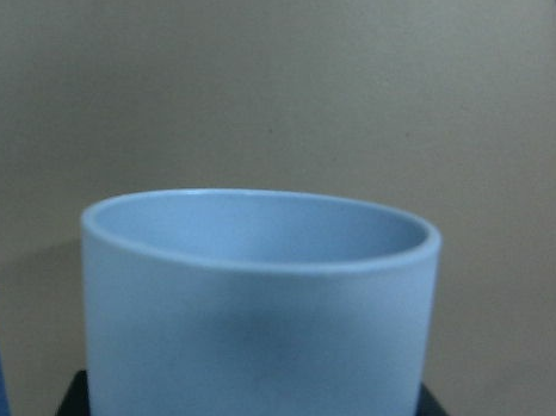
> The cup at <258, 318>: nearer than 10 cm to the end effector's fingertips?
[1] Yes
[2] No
[1]
